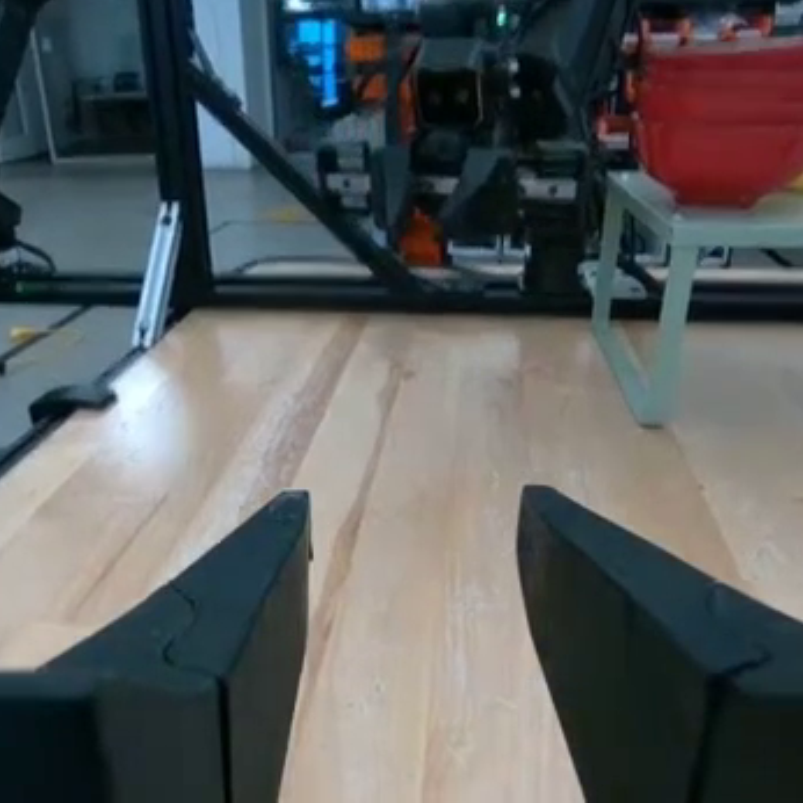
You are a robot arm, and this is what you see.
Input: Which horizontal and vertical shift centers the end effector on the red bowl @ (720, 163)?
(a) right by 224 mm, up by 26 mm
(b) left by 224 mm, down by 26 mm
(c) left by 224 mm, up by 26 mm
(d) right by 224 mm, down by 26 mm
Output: (a)
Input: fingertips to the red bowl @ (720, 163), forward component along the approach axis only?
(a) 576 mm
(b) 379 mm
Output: (b)
